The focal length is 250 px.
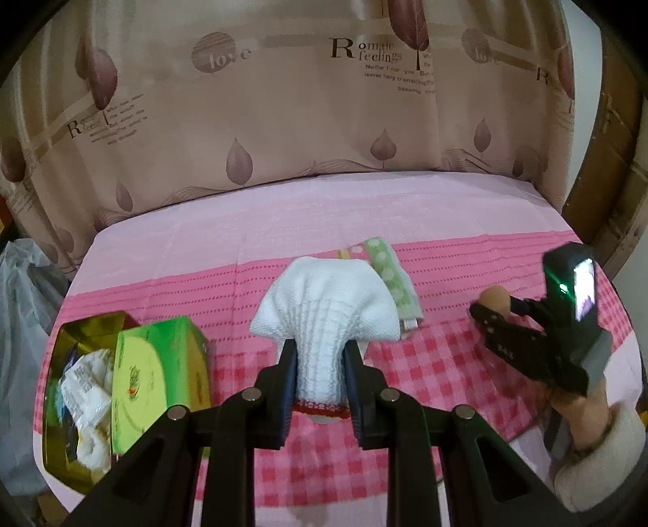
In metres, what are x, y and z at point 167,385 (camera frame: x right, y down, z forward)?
(-0.123, 0.085, 0.158)

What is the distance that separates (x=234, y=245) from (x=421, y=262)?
267 millimetres

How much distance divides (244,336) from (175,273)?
0.543 ft

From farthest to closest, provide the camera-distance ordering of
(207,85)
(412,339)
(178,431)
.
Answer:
(207,85)
(412,339)
(178,431)

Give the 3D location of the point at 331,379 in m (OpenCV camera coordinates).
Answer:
(0.005, 0.044, 0.102)

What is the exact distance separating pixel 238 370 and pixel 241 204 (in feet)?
0.992

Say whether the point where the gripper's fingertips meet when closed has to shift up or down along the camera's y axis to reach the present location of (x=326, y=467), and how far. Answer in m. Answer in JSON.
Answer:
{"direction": "down", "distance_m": 0.126}

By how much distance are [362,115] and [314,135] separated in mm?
96

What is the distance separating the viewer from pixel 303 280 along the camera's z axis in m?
0.129

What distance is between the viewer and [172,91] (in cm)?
27.9

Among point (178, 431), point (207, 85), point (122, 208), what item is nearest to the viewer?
point (178, 431)

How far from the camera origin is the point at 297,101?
0.345 metres

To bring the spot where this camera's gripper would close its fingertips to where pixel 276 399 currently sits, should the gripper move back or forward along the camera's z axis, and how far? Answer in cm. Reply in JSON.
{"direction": "back", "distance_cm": 5.6}

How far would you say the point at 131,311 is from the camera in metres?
0.282

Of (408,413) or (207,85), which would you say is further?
(207,85)

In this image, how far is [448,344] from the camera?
0.233m

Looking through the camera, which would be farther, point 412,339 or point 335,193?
point 335,193

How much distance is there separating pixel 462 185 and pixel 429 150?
0.103 meters

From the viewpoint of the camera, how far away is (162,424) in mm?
54

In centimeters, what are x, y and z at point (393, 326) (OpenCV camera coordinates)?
(3.7, 2.4, 12.0)

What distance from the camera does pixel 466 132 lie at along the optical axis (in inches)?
15.69

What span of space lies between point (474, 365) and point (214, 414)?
0.250 m

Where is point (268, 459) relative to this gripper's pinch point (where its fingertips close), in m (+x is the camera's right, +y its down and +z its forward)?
(-0.045, 0.123, 0.042)

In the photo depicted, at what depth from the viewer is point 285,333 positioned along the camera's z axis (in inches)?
4.72

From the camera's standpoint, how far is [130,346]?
17.9cm

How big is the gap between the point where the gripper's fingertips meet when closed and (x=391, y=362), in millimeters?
128

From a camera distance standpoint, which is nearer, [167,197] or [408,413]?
[408,413]
